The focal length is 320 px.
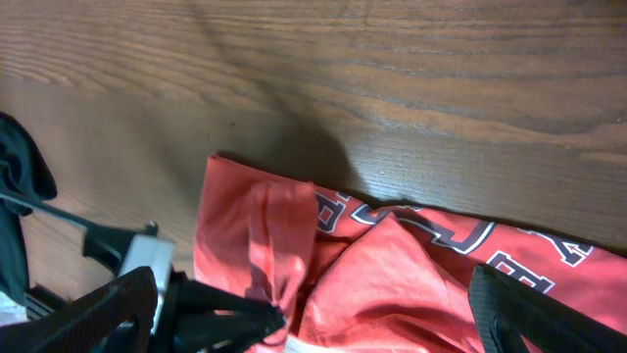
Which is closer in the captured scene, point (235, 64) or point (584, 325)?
point (584, 325)

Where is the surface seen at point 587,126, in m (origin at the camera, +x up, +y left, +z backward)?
(0.034, -0.189, -0.215)

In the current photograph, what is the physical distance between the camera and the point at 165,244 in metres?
0.193

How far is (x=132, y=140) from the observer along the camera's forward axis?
1.381 ft

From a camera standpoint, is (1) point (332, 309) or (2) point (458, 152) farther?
(1) point (332, 309)

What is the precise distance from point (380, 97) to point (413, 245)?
12.6 centimetres

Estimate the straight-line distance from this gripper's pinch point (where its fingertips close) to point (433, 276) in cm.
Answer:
18.2

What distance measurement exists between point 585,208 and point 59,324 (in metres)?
0.292

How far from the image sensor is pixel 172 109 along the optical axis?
1.246 ft

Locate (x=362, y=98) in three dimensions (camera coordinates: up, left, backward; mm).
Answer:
(67, -46, -279)

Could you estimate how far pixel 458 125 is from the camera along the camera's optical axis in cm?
24.9

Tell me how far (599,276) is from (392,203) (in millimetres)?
148

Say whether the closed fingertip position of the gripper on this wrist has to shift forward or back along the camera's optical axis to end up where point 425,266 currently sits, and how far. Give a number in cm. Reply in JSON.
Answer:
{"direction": "forward", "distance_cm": 15.2}

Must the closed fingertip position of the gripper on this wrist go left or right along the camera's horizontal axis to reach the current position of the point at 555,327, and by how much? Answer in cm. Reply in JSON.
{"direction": "right", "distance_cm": 5.0}

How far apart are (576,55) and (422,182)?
0.438 ft

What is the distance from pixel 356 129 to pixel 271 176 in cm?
10.1

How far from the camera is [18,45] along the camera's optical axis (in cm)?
50.4

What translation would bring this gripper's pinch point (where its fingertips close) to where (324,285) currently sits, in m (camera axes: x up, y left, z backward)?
(-0.064, -0.013, -0.188)

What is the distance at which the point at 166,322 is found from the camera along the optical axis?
210mm

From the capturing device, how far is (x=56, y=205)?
53.2cm

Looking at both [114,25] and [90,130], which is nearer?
[114,25]

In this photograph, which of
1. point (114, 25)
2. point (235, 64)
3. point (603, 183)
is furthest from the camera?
point (114, 25)

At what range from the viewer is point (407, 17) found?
9.95 inches

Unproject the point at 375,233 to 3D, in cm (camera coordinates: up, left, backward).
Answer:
(-4.9, -5.4, -26.4)

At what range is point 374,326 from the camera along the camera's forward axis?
26.2 centimetres

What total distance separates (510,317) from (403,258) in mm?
184

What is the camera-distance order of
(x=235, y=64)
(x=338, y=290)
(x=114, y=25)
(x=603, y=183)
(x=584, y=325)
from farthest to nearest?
(x=114, y=25) → (x=235, y=64) → (x=338, y=290) → (x=603, y=183) → (x=584, y=325)
